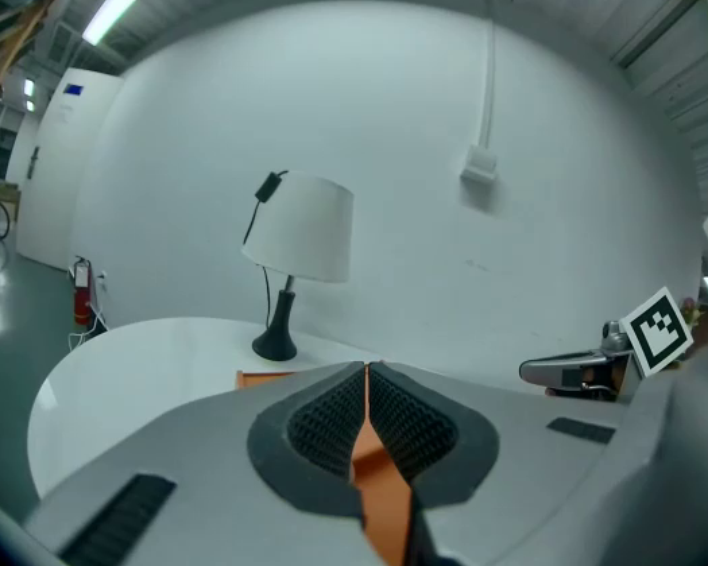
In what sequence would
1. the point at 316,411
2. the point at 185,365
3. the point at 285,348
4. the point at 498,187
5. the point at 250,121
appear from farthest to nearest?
the point at 250,121 → the point at 498,187 → the point at 285,348 → the point at 185,365 → the point at 316,411

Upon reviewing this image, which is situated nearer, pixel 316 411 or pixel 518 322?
pixel 316 411

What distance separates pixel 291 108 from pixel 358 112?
23.5 centimetres

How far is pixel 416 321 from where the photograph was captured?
53.7 centimetres

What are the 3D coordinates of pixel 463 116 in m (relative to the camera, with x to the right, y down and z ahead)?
(0.330, -0.501, 0.450)

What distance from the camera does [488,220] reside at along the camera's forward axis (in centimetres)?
47.9

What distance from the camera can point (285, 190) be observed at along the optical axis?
0.32 metres

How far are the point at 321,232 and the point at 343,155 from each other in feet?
1.14

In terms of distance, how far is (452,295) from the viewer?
51.6 cm

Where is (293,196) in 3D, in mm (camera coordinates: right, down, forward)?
(-102, -143, 314)

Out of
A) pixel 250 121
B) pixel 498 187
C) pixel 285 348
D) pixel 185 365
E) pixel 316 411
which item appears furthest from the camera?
pixel 250 121

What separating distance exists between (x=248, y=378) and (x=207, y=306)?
0.57m

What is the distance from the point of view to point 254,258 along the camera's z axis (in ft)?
1.03

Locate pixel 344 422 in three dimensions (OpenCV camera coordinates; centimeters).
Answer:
(-0.5, 6.7, 8.9)

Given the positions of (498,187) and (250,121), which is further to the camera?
(250,121)

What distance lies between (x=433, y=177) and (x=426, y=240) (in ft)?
0.59

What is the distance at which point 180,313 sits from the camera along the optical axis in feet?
2.21

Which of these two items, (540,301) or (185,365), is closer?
(185,365)

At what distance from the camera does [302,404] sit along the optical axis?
0.227 feet

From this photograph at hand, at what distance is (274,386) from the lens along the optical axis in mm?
84

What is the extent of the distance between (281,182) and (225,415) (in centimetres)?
37.0

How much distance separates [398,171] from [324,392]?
566 millimetres

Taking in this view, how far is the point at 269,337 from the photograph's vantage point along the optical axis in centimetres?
41.4
